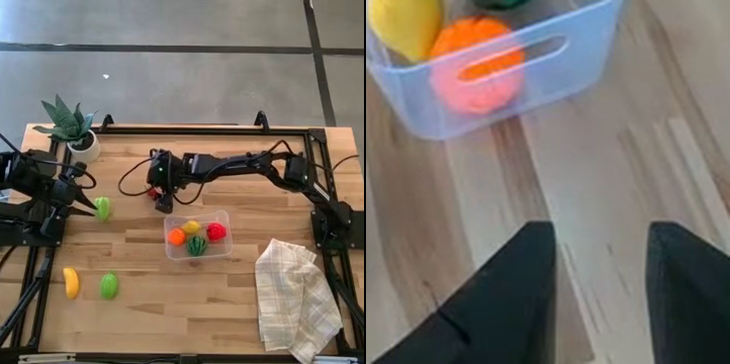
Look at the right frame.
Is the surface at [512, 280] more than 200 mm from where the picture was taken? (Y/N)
N
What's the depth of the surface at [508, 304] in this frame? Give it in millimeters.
78 mm
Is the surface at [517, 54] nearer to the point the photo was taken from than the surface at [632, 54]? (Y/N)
Y
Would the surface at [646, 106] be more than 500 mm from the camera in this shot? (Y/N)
N
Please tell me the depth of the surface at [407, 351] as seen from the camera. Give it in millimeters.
69 mm
